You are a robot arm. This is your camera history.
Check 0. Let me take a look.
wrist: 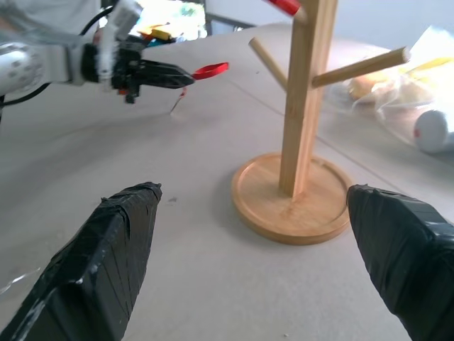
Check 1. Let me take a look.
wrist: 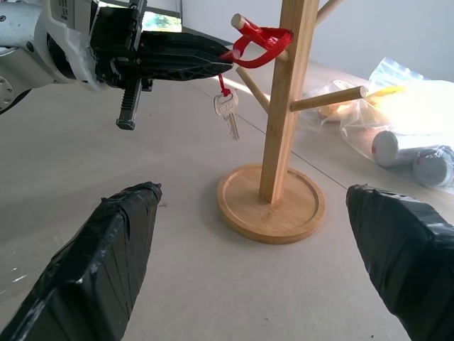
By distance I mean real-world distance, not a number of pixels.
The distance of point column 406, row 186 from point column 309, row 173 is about 12 cm.
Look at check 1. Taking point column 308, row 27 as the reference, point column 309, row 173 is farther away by 17 cm.
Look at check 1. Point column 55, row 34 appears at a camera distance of 19 cm.
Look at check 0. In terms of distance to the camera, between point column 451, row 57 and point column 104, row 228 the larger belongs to point column 451, row 57.
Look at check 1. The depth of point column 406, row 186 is 36 cm.
